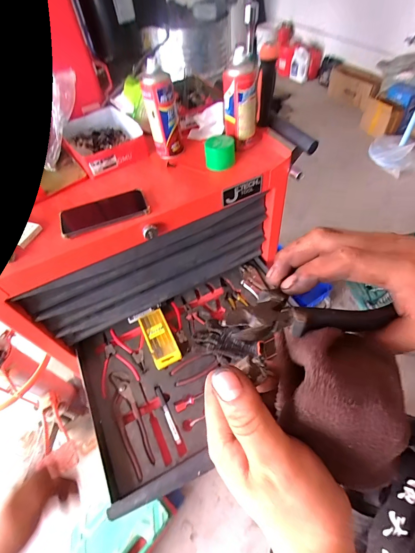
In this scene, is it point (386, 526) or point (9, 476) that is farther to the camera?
point (9, 476)

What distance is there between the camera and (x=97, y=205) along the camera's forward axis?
573 millimetres

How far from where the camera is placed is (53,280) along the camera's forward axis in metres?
0.56

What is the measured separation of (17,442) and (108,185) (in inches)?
51.09

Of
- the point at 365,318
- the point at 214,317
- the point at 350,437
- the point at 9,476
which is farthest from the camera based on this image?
the point at 9,476

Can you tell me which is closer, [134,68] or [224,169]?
[224,169]

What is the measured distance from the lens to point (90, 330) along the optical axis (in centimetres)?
73.7

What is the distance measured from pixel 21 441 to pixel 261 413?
155.4 centimetres

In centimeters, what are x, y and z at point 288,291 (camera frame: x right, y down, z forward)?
(5.7, 1.1, 20.3)

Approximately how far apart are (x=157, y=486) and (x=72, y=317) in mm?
399

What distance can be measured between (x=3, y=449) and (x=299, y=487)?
1595 millimetres

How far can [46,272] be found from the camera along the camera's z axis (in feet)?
1.79

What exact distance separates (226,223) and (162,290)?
0.781ft

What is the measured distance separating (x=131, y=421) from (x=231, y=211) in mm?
532

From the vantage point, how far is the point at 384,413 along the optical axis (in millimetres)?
172

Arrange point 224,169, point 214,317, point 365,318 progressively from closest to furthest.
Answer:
point 365,318 → point 224,169 → point 214,317

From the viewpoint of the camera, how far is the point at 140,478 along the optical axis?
59.0 cm

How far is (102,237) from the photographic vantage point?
54.4cm

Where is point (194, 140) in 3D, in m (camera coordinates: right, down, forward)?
(-0.034, -0.342, 0.722)

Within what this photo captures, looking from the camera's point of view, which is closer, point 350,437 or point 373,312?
point 350,437

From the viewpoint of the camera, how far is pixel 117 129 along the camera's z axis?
0.77 meters

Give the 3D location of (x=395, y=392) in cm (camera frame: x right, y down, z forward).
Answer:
(11.9, 7.3, 18.1)

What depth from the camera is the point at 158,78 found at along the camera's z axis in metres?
0.55
